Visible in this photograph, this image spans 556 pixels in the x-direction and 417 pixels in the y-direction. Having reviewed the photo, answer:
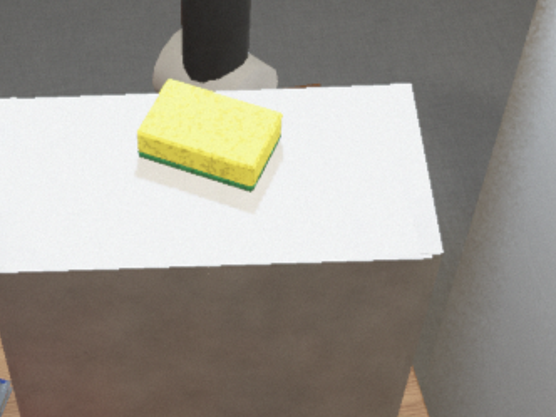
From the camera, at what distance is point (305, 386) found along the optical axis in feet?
3.237

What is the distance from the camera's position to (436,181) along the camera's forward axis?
2.652m

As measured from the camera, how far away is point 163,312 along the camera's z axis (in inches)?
34.97

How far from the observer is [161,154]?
89.4cm

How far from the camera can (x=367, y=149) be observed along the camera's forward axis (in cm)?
92.2

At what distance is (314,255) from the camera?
85.7 cm

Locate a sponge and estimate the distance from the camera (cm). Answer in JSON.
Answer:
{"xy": [210, 134], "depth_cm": 88.7}
